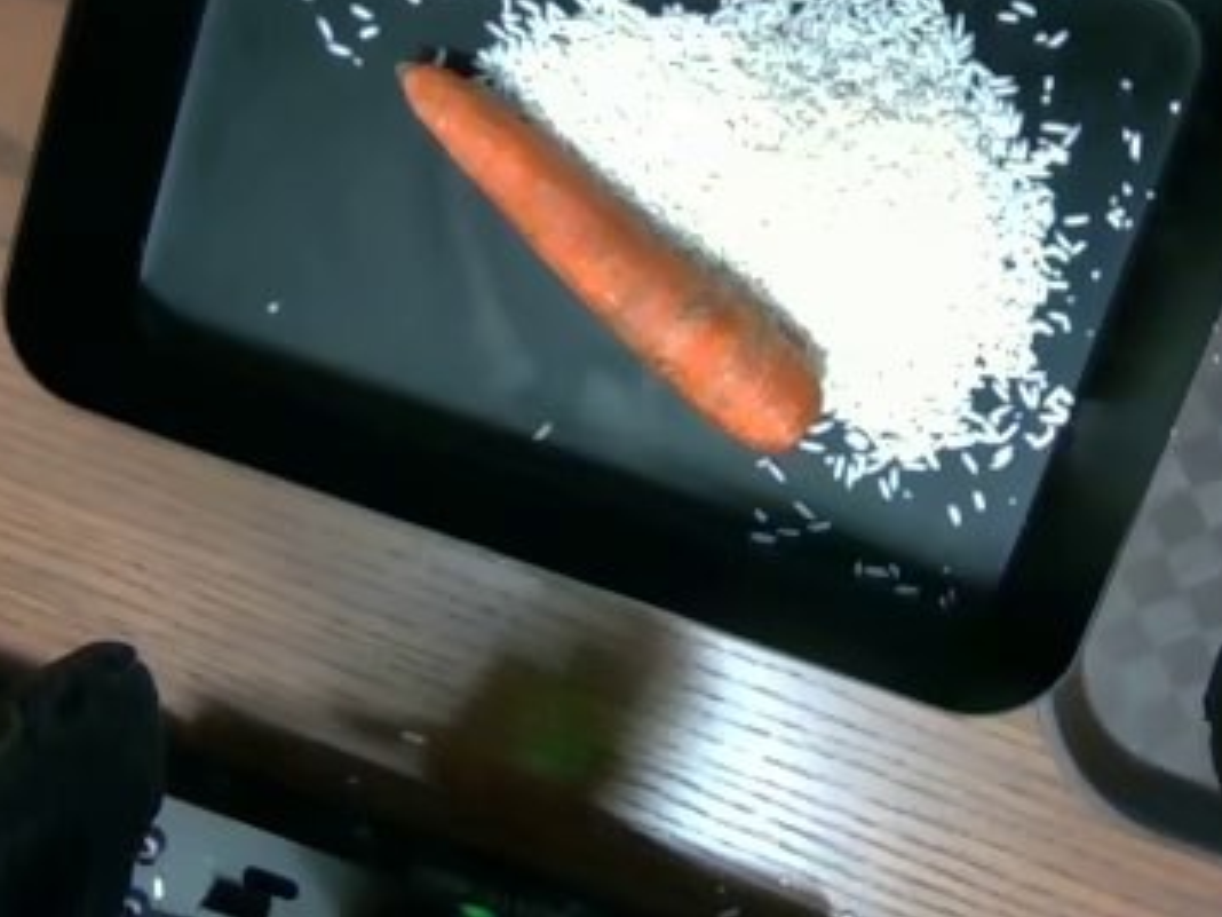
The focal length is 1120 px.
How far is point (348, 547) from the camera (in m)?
0.311
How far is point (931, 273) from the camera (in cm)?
28.3
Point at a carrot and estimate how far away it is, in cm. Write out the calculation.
Location: (695, 331)
Opposite edges: (412, 66), (806, 429)
Size in the image = √((806 - 412)² + (429 - 66)²) = 536 px
Real size ≈ 13.3 cm
Distance = focal length · real size / size in the image = 1120 · 13.3 / 536 = 27.8 cm
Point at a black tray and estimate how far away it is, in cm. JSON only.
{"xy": [307, 197], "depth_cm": 29.7}
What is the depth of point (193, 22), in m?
0.291
